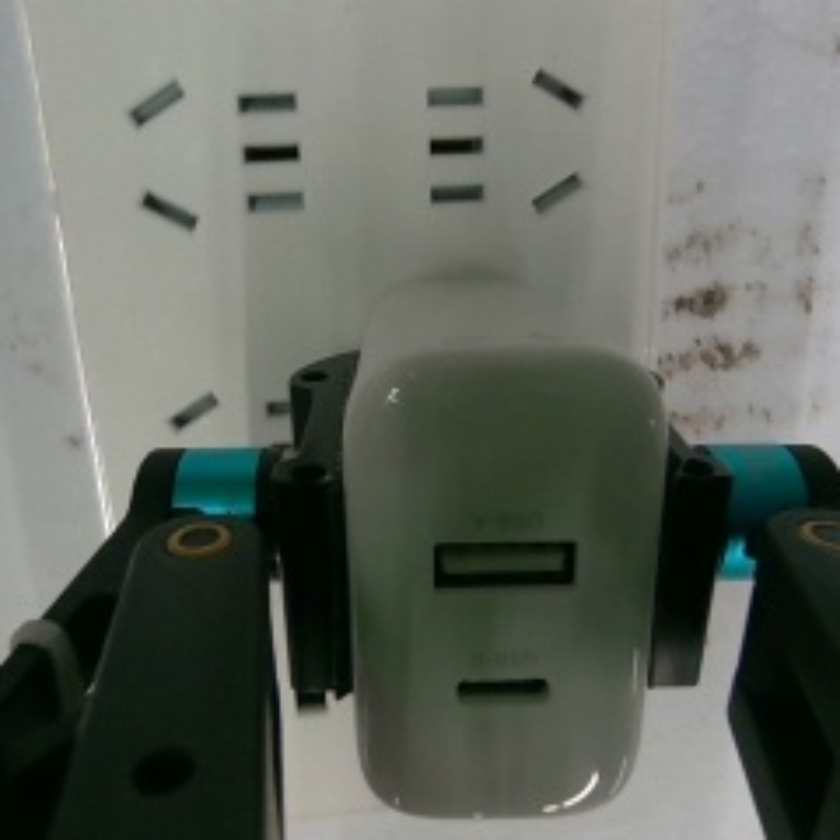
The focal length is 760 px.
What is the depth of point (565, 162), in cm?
10.7
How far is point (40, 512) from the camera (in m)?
0.143
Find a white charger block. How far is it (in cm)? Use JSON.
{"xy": [505, 428], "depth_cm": 7.2}
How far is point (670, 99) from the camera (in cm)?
13.4
